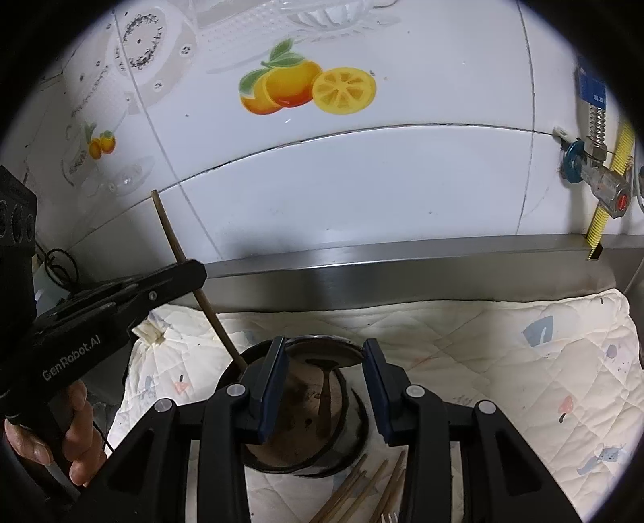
[request] Camera distance of the steel ledge at (403, 258), in mm? Reply in plain English.
[reply] The steel ledge at (403, 258) sits about 211 millimetres away.
[request] I'm wondering how far point (238, 346) is from the steel ledge at (403, 258). I need it in mm. Reply in plain English.
[reply] Straight line: 245 millimetres.
[request] Out of point (471, 349) and the cup at (323, 351), which one is the farther away? Reply in plain English.
[reply] Looks like point (471, 349).
[request] depth of the quilted white cloth at (503, 362)
I need it in mm. Reply in plain English.
[reply] I'd say 207 millimetres.
[request] How far apart are the cup at (323, 351) and the quilted white cloth at (503, 362) in real space, point to point, in mm? Reply in plain English.
[reply] Just about 203 millimetres.
[request] Which is closer to the camera if you compare point (471, 212) and point (238, 346)? Reply in plain English.
[reply] I'd say point (471, 212).
[request] Could you estimate how far point (448, 238) is from the camera, in mm? Reply in plain English.
[reply] It's roughly 212 millimetres from the lens.
